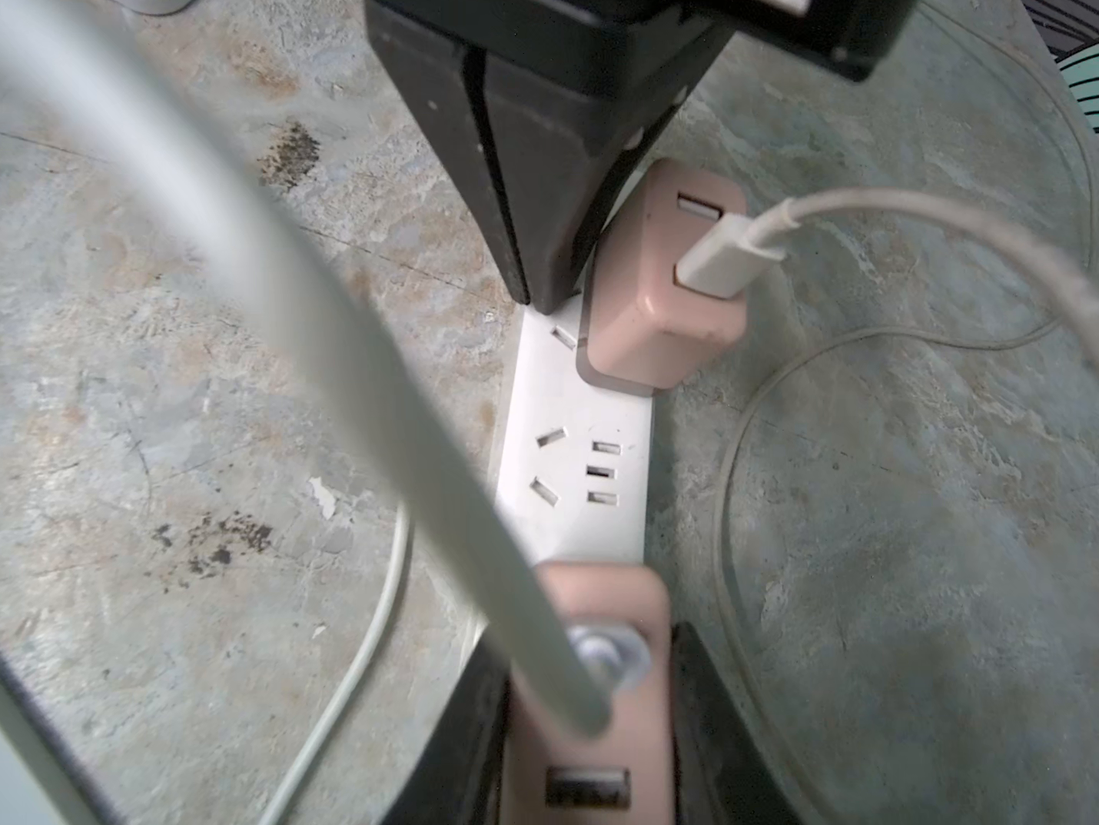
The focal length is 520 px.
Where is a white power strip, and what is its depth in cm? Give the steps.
Pixel: (576, 430)
Edges: (504, 426), (650, 435)
Apparent span = √((650 - 504)² + (435 - 426)²) = 146 px
True span ≈ 4.0 cm
Distance = focal length × true span / apparent span = 520 × 4.0 / 146 = 14.2 cm
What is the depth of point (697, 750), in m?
0.067
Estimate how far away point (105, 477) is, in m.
0.135
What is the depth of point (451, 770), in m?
0.065
